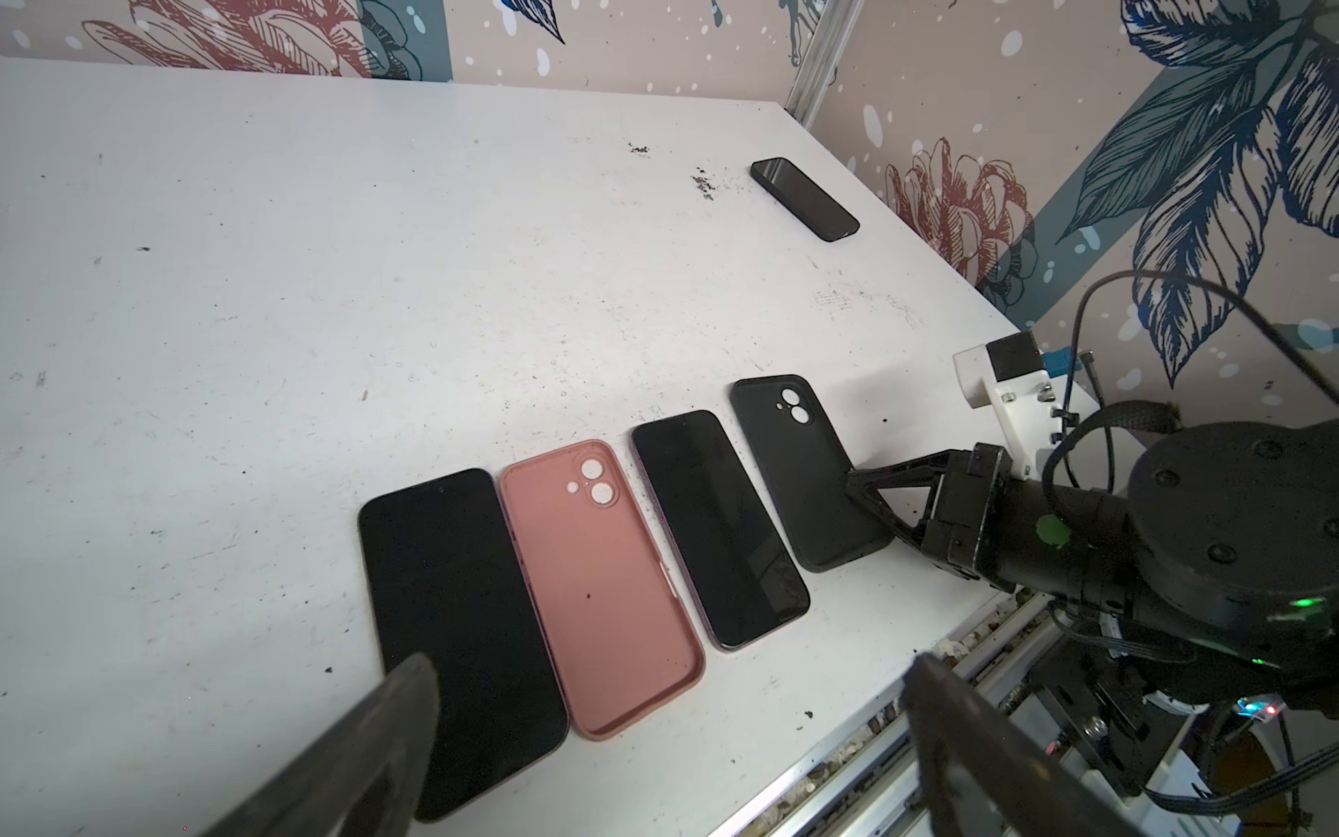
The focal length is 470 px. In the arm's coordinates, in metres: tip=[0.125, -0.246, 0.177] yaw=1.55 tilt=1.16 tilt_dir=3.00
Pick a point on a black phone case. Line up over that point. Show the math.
Black phone case: at (834, 533)
Spot straight below the gripper: (566, 757)
Error right in the picture ~ 0.171 m
Error up in the picture ~ 0.123 m
Picture right, in the arm's axes = (cos(yaw), sin(yaw)) = (cos(1.55), sin(1.55)) = (0.021, 1.000)
Picture up, in the arm's axes = (-sin(yaw), cos(yaw)) = (-1.000, 0.021)
Move = error right * picture right + error up * picture up = 0.171 * (0.021, 1.000) + 0.123 * (-1.000, 0.021) = (-0.119, 0.174) m
Target = tip + move = (0.125, -0.246) + (-0.119, 0.174) = (0.006, -0.072) m
Distance to move = sqrt((-0.119)**2 + 0.174**2) = 0.211 m
Lined up already (within 0.02 m)? 0.211 >= 0.02, so no
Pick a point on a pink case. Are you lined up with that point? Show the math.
Pink case: at (625, 646)
Spot straight below the gripper: (566, 757)
Error right in the picture ~ 0.026 m
Error up in the picture ~ 0.047 m
Picture right, in the arm's axes = (cos(yaw), sin(yaw)) = (cos(1.55), sin(1.55)) = (0.021, 1.000)
Picture up, in the arm's axes = (-sin(yaw), cos(yaw)) = (-1.000, 0.021)
Move = error right * picture right + error up * picture up = 0.026 * (0.021, 1.000) + 0.047 * (-1.000, 0.021) = (-0.046, 0.027) m
Target = tip + move = (0.125, -0.246) + (-0.046, 0.027) = (0.079, -0.219) m
Distance to move = sqrt((-0.046)**2 + 0.027**2) = 0.053 m
Lined up (within 0.02 m)? 0.053 >= 0.02, so no
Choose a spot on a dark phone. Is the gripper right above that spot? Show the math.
Dark phone: at (453, 605)
Spot straight below the gripper: (566, 757)
Error right in the picture ~ -0.065 m
Error up in the picture ~ 0.059 m
Picture right, in the arm's axes = (cos(yaw), sin(yaw)) = (cos(1.55), sin(1.55)) = (0.021, 1.000)
Picture up, in the arm's axes = (-sin(yaw), cos(yaw)) = (-1.000, 0.021)
Move = error right * picture right + error up * picture up = -0.065 * (0.021, 1.000) + 0.059 * (-1.000, 0.021) = (-0.060, -0.064) m
Target = tip + move = (0.125, -0.246) + (-0.060, -0.064) = (0.065, -0.310) m
Distance to move = sqrt((-0.060)**2 + (-0.064)**2) = 0.088 m
Lined up (within 0.02 m)? 0.088 >= 0.02, so no
